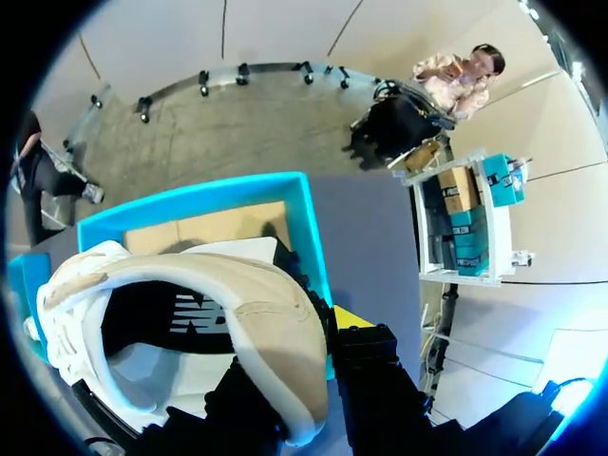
Prompt: I want to know how far the surface at (368, 139) is from the box near (304, 218). Roughly is fine. Use a full sentence.
Response: Going straight from the surface at (368, 139) to the box near (304, 218) covers 1.2 m.

Prompt: Measure the straight-line distance from the surface at (446, 267) to the surface at (427, 307). Roughly is fine. Use a full sentence.
Response: Going straight from the surface at (446, 267) to the surface at (427, 307) covers 0.5 m.

Prompt: The surface at (368, 139) is how far from the camera? Roughly is fine. Use a full sentence.
Response: The image puts the surface at (368, 139) at a depth of 1.2 m.

Prompt: does the box near (304, 218) sit closer to the lens than the surface at (335, 114) does
Response: yes

Prompt: Checking: how far is the surface at (418, 168) from the surface at (335, 114)? Roughly is fine. Use a full sentence.
Response: A string stretched from the surface at (418, 168) to the surface at (335, 114) would measure 0.8 m.

Prompt: Could you estimate how far the surface at (427, 307) is from the camera? Roughly is fine. Use a full sentence.
Response: The distance from the camera to the surface at (427, 307) is 1.5 m.

Prompt: Estimate the camera's range to the surface at (446, 267). Roughly is fine. Use a full sentence.
Response: From where the picture was taken, the surface at (446, 267) is about 1.2 m away.

